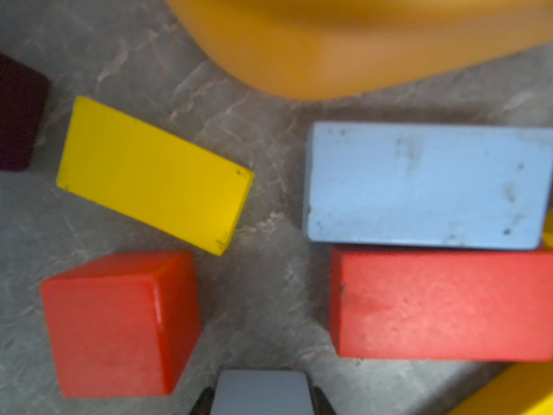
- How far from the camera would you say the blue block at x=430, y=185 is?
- 6.8 centimetres
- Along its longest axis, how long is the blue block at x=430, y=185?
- 6.1 centimetres
